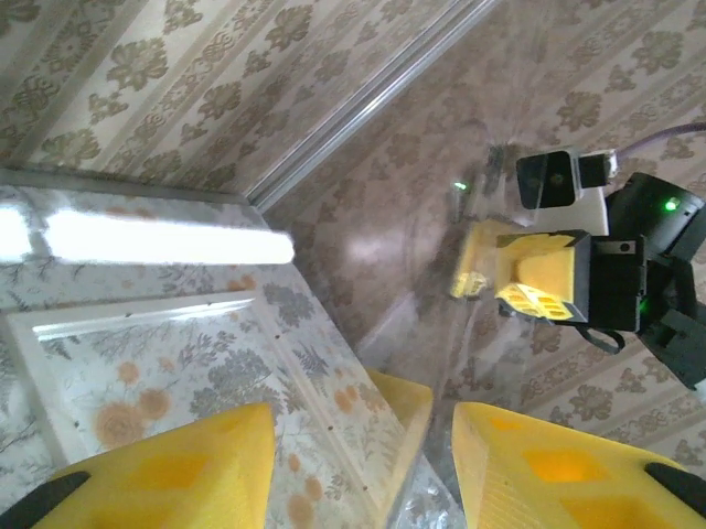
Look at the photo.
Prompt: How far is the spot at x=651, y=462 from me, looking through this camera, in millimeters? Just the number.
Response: 64

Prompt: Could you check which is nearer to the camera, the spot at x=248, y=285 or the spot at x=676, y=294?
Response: spot at x=676, y=294

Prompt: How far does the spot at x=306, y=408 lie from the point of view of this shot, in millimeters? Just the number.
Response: 593

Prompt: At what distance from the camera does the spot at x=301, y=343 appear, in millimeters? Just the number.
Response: 689

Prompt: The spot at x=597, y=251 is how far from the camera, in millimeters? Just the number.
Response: 299

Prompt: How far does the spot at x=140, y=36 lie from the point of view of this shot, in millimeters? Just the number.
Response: 427

